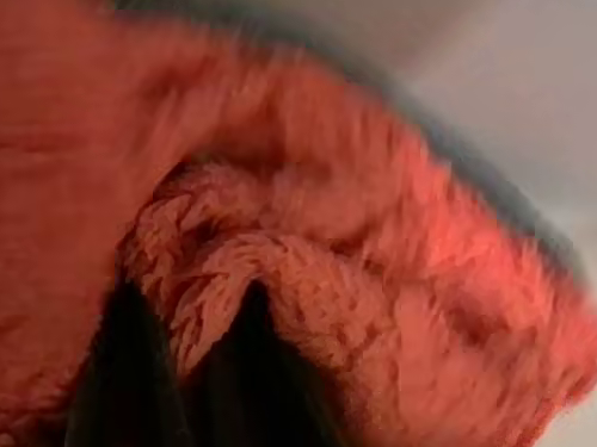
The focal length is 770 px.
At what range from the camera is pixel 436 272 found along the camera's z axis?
113mm

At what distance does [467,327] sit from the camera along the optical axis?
11.6 centimetres

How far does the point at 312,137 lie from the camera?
0.364 feet

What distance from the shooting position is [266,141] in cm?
11.1

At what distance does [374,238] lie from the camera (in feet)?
0.368

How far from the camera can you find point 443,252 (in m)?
0.113

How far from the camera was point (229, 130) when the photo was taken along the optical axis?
10.9cm

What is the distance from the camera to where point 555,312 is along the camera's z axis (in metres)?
0.120
